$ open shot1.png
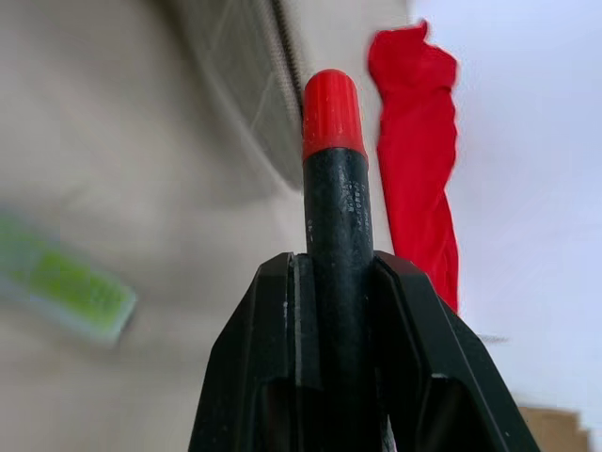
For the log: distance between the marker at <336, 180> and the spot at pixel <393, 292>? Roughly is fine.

0.03 metres

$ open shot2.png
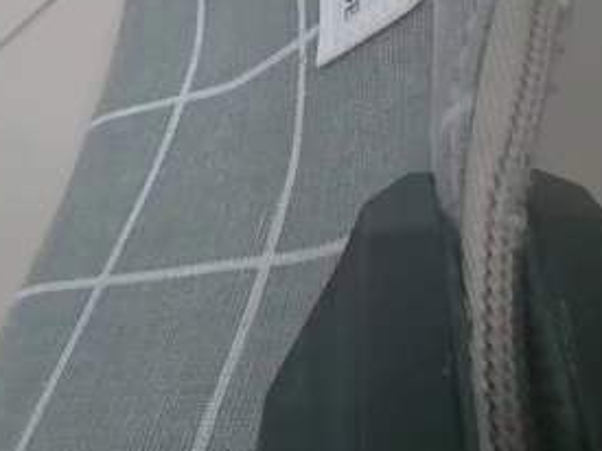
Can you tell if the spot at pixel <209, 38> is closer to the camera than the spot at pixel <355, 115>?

no

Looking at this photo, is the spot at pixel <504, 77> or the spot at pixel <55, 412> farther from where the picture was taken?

the spot at pixel <55, 412>

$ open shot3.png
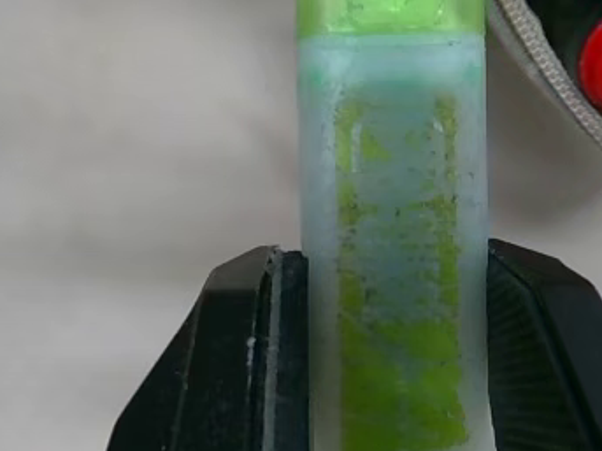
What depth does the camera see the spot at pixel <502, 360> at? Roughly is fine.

0.08 metres

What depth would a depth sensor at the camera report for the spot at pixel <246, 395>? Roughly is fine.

0.06 metres

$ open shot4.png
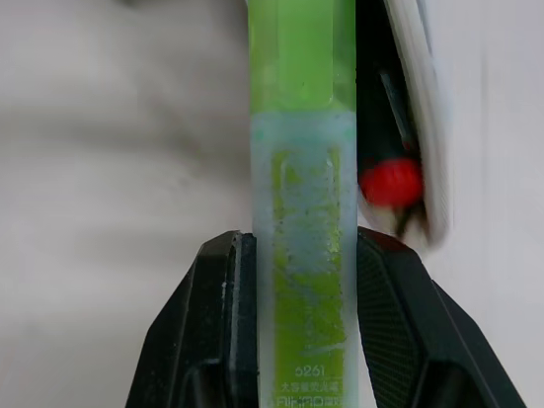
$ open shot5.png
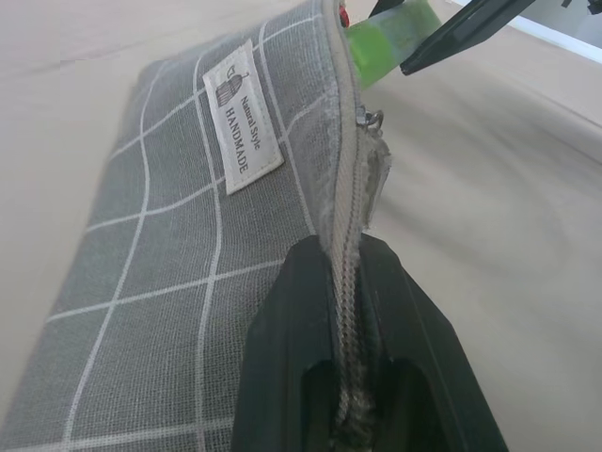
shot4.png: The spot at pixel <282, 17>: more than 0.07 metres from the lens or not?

yes

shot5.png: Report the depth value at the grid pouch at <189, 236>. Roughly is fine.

0.13 metres

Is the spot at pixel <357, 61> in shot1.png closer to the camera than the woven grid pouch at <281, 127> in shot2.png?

no

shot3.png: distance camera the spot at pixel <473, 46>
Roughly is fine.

0.09 metres

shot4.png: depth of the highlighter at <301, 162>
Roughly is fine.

0.09 metres

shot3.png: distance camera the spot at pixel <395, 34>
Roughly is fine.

0.09 metres

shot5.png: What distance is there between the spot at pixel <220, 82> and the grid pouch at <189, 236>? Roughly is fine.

0.07 metres

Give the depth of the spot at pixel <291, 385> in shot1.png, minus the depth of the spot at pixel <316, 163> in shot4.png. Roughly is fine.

-0.03 metres

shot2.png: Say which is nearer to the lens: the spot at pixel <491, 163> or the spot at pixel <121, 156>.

the spot at pixel <491, 163>

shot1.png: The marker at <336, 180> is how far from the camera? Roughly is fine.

0.09 metres

